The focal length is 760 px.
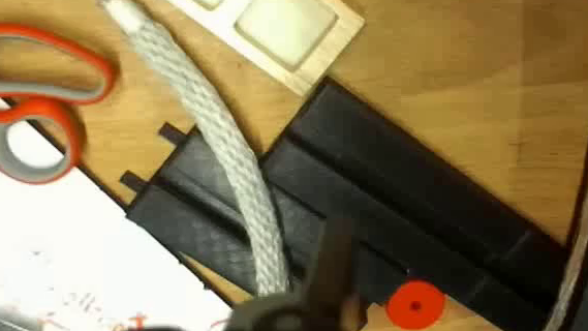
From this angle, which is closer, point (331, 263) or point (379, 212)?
point (331, 263)

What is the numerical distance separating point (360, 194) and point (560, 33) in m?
0.146

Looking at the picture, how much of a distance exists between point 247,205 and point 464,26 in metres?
0.153

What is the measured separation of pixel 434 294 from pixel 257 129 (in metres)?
0.149

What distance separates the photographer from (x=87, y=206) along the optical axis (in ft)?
1.412

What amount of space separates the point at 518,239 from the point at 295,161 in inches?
5.66

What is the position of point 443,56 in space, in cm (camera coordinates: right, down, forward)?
(8.3, -6.1, 41.2)

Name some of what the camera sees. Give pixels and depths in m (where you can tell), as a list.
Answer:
- rope (212, 124)
- straight black track (419, 185): 0.430 m

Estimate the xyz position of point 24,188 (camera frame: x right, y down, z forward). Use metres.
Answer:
(-0.138, 0.012, 0.427)

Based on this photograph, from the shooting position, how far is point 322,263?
137 mm

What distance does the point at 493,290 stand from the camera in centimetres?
45.7

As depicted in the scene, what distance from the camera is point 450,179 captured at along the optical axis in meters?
0.429

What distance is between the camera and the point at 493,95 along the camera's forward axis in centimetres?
42.2

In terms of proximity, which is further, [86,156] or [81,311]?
[81,311]

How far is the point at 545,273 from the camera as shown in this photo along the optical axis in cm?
45.4

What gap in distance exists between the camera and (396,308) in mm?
464

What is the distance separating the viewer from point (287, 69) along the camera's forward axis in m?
0.407
